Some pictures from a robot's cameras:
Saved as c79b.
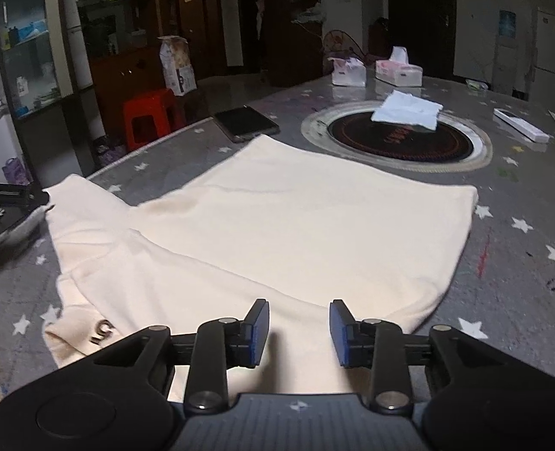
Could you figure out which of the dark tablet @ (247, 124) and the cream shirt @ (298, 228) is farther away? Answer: dark tablet
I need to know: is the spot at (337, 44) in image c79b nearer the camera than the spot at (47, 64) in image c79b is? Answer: no
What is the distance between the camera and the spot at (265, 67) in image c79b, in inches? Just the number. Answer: 159
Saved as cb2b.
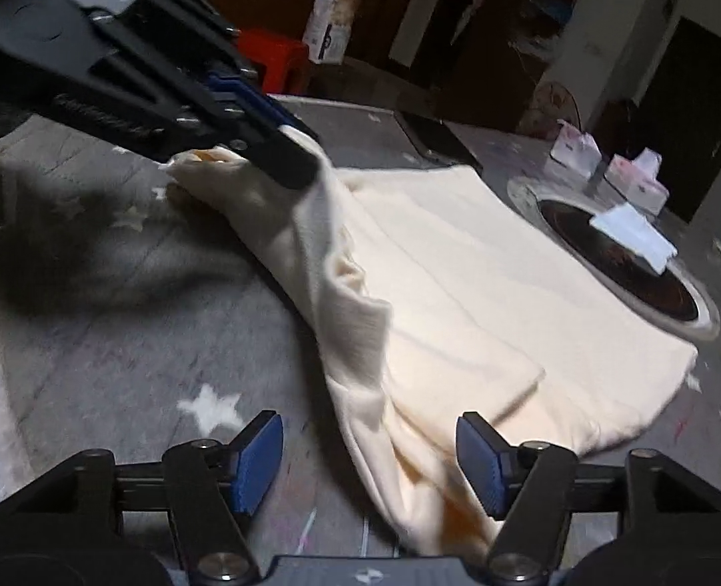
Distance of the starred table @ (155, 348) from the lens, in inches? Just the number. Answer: 8
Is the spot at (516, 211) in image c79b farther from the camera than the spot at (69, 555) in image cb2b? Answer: yes
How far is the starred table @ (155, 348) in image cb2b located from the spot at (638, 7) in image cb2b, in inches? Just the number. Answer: 183
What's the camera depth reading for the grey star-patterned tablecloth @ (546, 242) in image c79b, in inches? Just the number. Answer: 9
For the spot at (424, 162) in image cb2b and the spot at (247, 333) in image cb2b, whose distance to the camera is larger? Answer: spot at (424, 162) in image cb2b
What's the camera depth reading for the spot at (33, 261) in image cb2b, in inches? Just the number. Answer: 8
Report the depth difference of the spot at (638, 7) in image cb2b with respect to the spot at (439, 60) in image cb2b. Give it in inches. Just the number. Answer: -53
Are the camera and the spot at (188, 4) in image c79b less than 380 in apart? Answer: yes
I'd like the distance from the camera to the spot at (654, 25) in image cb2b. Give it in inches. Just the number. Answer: 139
